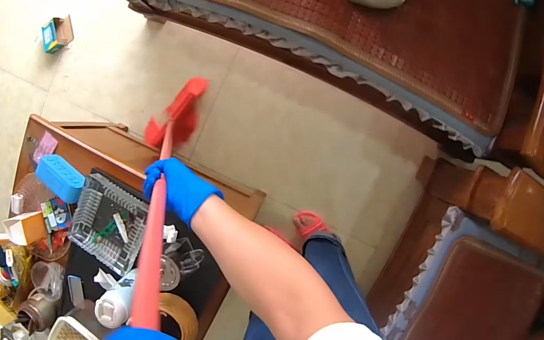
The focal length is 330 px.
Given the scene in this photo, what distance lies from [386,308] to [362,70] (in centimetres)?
71.2

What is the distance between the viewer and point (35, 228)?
666 millimetres

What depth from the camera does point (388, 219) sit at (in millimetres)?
1196

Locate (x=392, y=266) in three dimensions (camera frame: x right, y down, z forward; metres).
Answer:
(0.410, 0.319, 1.015)

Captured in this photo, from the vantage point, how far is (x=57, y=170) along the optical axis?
0.639 m

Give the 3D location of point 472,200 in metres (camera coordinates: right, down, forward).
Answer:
(0.512, 0.070, 0.713)

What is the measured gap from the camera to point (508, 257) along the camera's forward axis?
2.382 feet

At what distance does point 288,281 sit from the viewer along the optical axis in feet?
1.028

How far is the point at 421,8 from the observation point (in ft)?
2.263

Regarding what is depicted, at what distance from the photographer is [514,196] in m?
0.538

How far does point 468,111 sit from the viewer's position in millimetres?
691

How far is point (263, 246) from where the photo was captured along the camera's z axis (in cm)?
35.2

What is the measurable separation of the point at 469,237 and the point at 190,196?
2.340ft

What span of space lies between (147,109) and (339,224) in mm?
863

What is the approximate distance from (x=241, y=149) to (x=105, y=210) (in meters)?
0.619

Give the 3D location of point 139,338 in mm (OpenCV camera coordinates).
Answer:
(-77, 99, 162)

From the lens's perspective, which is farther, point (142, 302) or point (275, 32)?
point (275, 32)

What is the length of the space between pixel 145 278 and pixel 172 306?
1.398 ft

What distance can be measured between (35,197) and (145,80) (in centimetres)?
66.2
